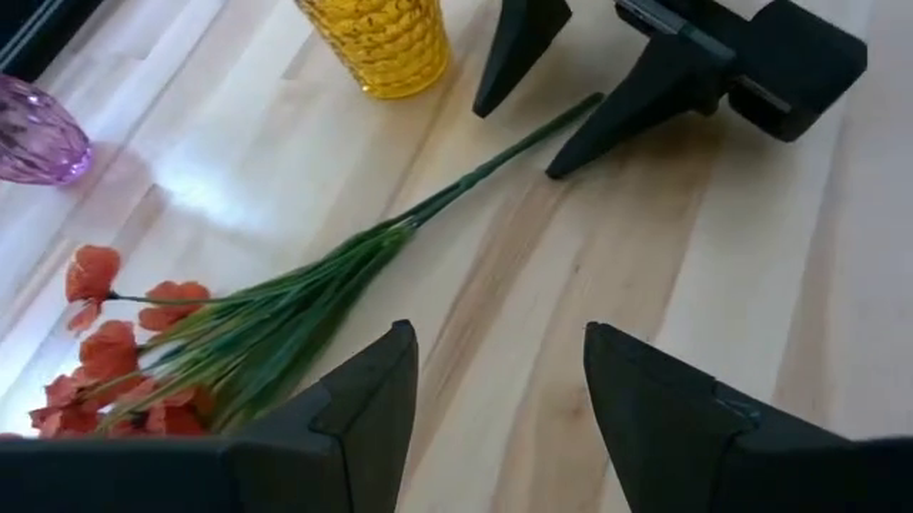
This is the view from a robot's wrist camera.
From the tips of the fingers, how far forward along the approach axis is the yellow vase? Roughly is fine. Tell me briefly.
Roughly 6 inches.
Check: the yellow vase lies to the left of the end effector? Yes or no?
yes
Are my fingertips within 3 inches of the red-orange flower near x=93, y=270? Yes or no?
no
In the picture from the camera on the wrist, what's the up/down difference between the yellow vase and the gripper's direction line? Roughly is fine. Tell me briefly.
A correction of 3 inches up.
